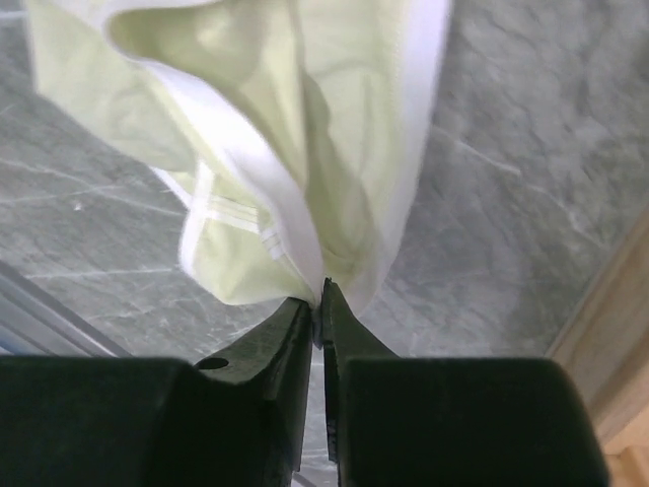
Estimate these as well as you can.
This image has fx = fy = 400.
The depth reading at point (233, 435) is 55 mm.
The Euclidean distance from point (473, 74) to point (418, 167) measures 39 mm.
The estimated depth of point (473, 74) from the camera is 144 mm.
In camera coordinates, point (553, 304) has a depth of 215 mm.
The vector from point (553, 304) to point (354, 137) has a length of 149 mm.
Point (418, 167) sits 160 mm from the camera.
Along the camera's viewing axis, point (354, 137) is 150 mm out.
